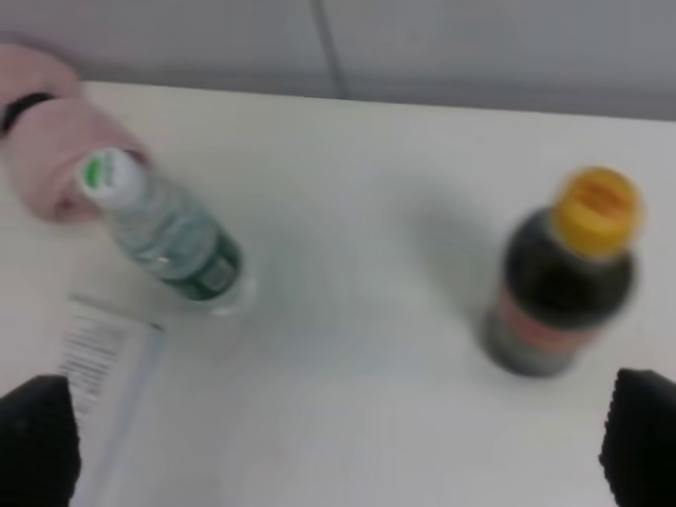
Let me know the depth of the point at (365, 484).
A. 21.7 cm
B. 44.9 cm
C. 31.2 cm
B. 44.9 cm
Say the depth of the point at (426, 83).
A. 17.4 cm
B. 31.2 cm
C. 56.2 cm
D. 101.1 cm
C. 56.2 cm
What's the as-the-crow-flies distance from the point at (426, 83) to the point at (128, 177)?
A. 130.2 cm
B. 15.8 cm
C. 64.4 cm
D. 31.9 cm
D. 31.9 cm
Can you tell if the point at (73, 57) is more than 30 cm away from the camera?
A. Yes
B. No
A. Yes
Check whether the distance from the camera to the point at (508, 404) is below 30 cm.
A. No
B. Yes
A. No
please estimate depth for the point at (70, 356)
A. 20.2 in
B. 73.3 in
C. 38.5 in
A. 20.2 in
